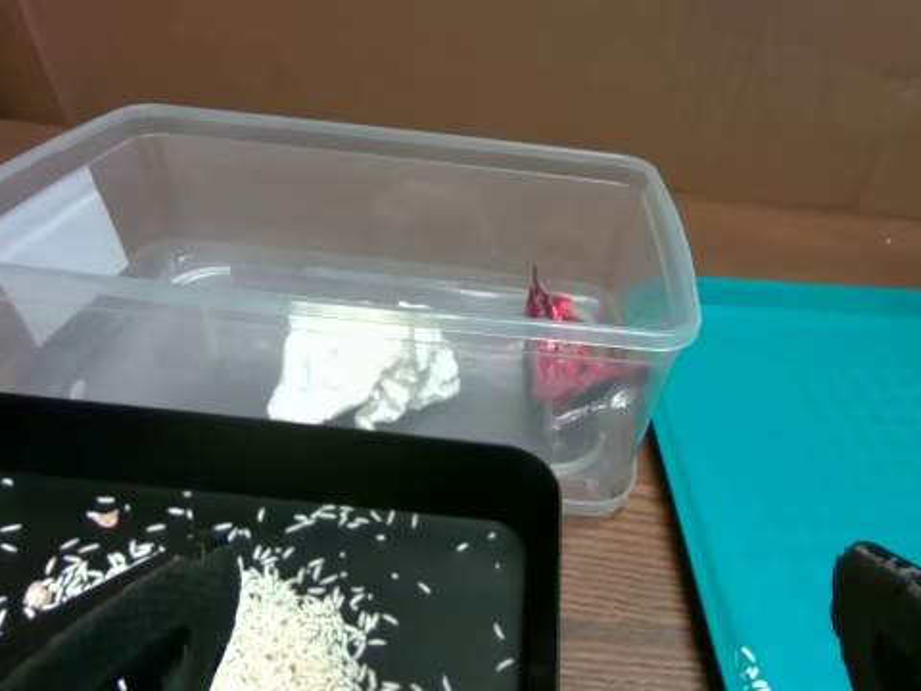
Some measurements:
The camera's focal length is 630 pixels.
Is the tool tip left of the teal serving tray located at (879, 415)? yep
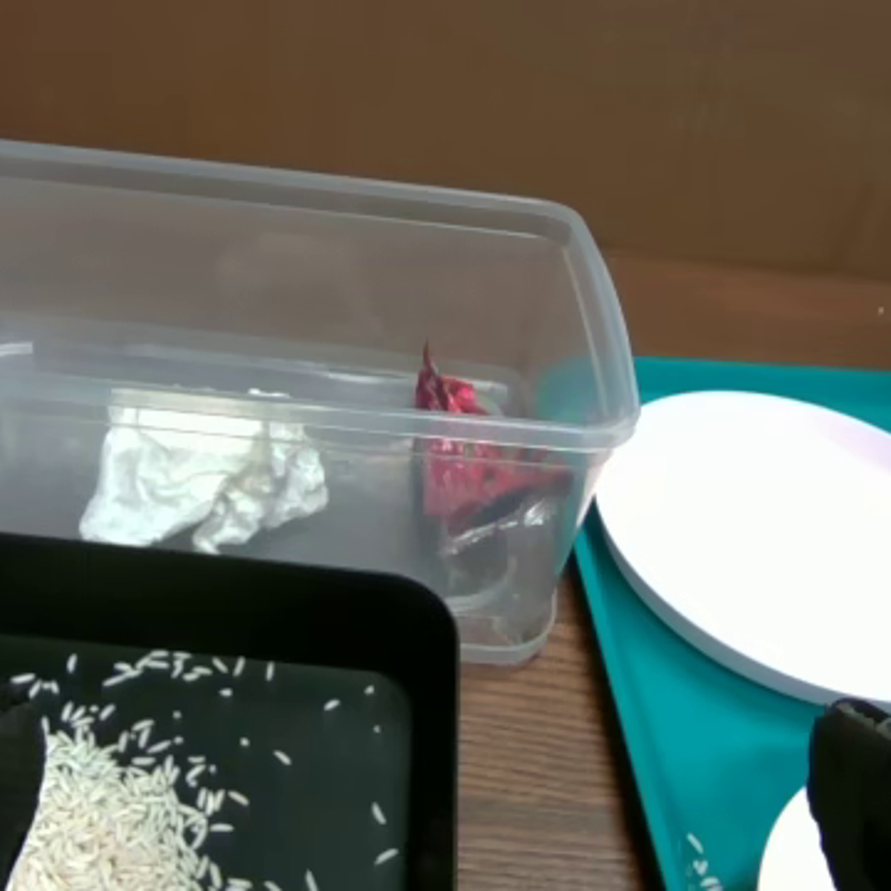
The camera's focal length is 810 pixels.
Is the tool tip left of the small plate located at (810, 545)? yep
